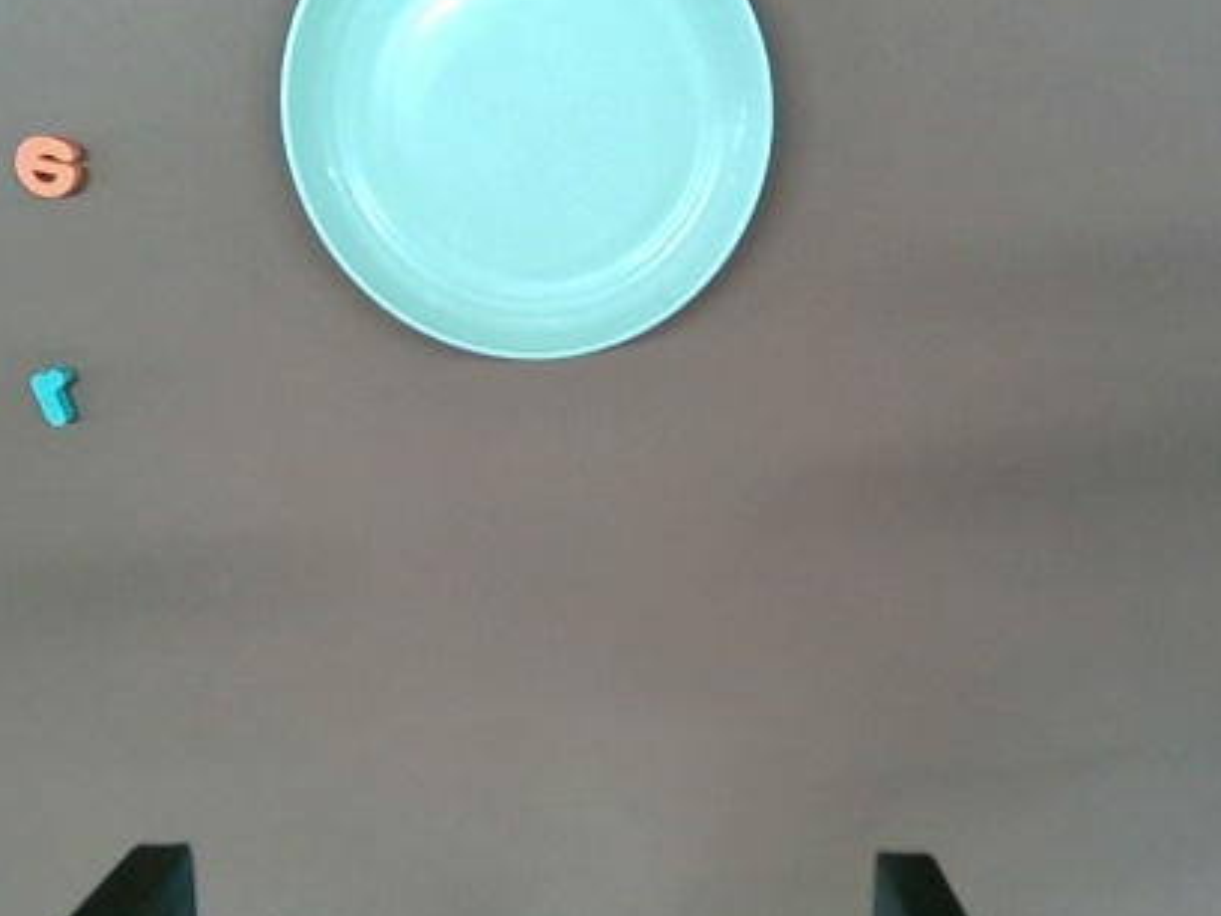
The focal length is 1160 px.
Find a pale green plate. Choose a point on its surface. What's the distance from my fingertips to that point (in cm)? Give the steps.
Where the fingertips would meet: at (546, 878), depth ≈ 16.4 cm
Pale green plate: at (526, 102), depth ≈ 48.4 cm
Ahead = object depth - fingertip depth = 48.4 - 16.4 = 32.0 cm
Right of the fingertips ≈ -2.9 cm
Down from the fingertips ≈ -20.9 cm
Distance = sqrt(ahead^2 + right^2 + down^2) = sqrt(32.0^2 + (-2.9)^2 + (-20.9)^2) = 38.3 cm
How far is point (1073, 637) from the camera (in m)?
0.574
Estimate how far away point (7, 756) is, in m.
0.605
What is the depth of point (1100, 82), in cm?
48.3
